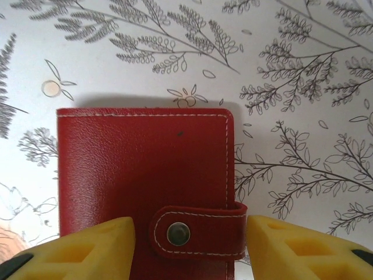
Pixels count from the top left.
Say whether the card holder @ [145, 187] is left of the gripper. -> Yes
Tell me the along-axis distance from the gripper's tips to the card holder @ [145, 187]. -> 0.9 centimeters
